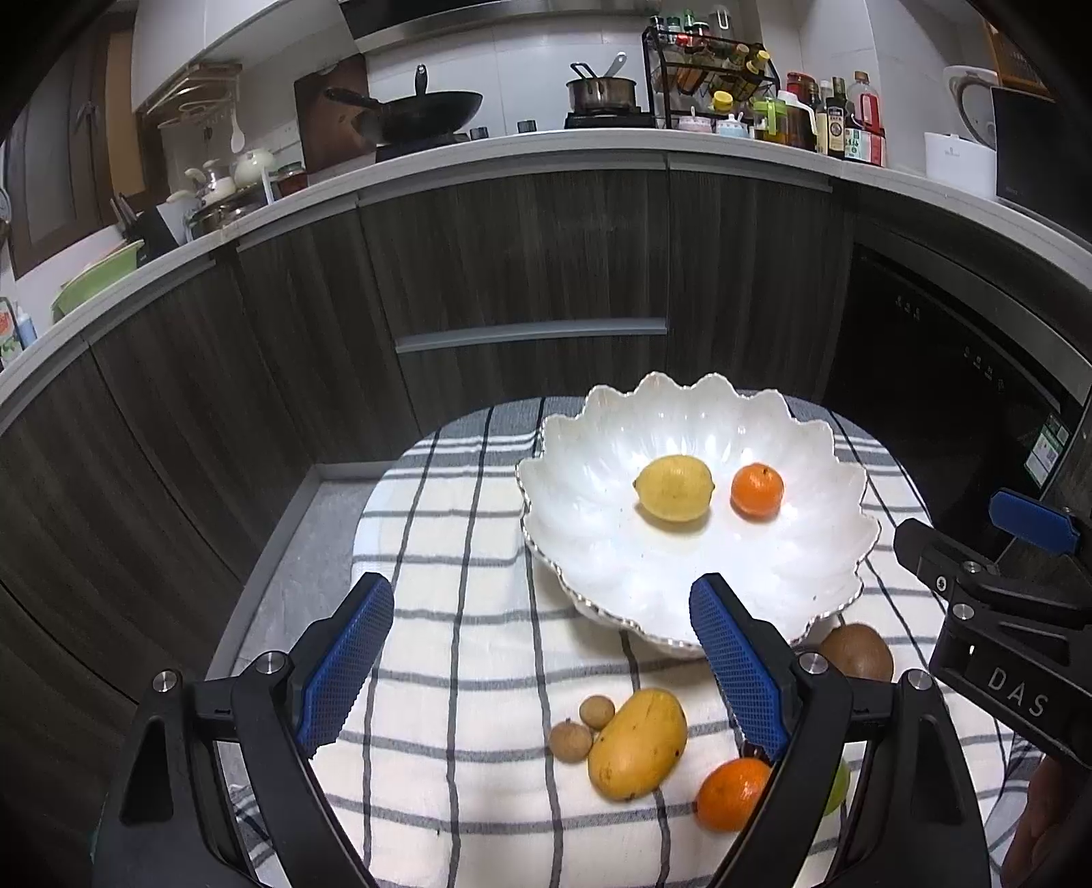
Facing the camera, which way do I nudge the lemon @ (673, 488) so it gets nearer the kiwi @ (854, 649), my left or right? left
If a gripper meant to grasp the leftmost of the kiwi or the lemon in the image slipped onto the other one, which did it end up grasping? the kiwi
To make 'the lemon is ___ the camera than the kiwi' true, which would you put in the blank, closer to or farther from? farther from
